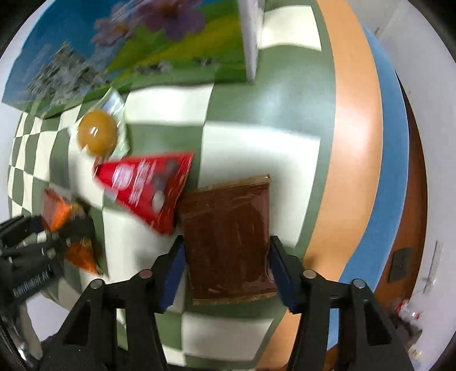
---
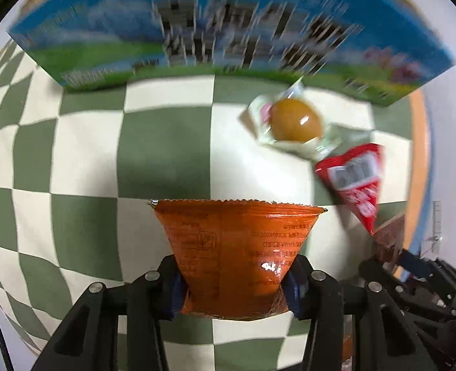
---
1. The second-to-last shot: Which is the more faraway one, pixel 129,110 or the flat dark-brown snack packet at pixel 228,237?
pixel 129,110
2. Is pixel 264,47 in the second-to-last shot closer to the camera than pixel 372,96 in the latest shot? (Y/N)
Y
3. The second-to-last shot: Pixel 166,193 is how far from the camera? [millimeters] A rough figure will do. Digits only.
114
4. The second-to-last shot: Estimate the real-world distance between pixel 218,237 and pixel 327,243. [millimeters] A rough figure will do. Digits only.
80
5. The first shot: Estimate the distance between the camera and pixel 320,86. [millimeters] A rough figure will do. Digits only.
108
